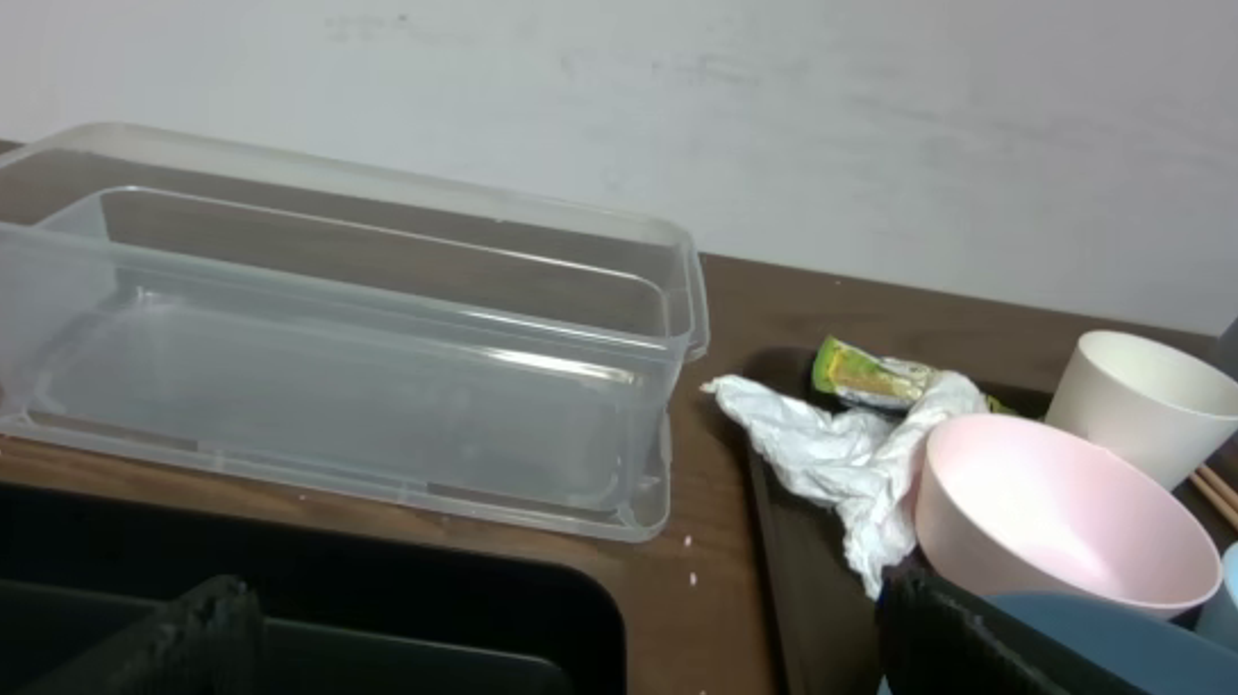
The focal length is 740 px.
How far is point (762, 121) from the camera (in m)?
0.57
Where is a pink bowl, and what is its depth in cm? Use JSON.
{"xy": [1043, 518], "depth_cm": 37.1}
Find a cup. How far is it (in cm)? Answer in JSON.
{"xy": [1148, 403], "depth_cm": 34.3}
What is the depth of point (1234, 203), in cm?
58.3
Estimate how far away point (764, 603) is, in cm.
32.0
